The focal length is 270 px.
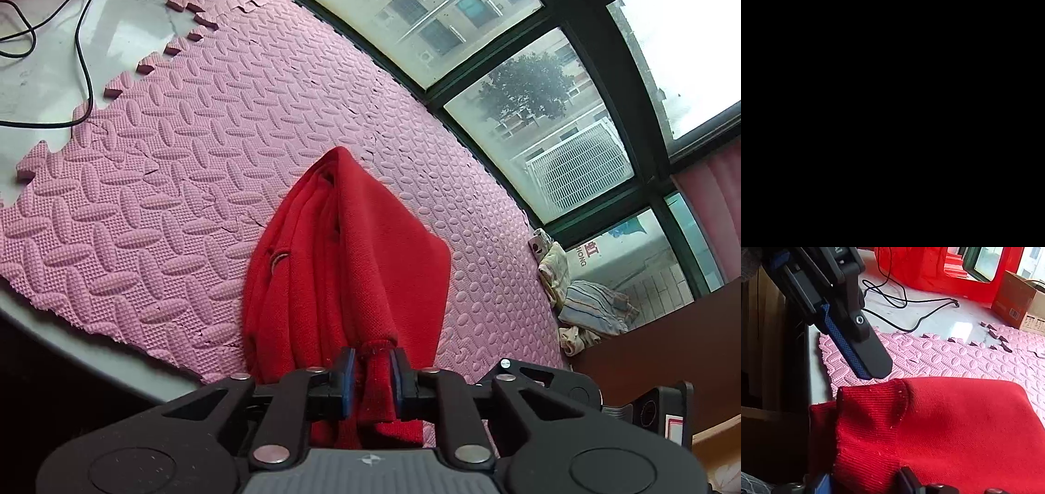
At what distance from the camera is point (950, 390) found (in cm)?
22.4

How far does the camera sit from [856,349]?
165 millimetres

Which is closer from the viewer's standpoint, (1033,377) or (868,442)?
(868,442)

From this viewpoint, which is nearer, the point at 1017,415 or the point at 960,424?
the point at 960,424

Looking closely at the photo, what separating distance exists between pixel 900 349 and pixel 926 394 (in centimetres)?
21.5

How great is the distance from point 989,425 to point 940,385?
56 mm

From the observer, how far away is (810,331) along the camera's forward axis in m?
0.406

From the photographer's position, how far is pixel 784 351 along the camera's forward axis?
0.784 meters

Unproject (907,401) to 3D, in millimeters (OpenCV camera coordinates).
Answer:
(11, 23, 199)

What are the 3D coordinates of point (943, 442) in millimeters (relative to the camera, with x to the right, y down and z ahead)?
(39, 53, 195)

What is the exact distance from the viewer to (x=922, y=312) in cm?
59.8

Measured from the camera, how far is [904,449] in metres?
0.181

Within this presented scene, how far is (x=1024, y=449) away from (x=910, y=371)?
0.196m

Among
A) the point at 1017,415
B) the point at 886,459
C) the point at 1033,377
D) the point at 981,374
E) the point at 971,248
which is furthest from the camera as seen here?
the point at 971,248

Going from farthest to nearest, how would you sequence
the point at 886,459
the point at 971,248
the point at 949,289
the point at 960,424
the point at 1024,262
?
the point at 971,248 → the point at 1024,262 → the point at 949,289 → the point at 960,424 → the point at 886,459

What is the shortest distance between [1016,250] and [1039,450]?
2.416 feet

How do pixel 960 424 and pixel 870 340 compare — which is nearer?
pixel 870 340

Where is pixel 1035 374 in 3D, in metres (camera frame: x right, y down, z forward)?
(0.300, 0.000, 0.512)

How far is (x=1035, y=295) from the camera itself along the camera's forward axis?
0.665 m

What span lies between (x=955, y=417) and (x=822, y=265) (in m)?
0.149

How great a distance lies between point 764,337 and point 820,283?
0.672 m

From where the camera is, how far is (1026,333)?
71.9 cm

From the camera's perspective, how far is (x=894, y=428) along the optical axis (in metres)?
0.188
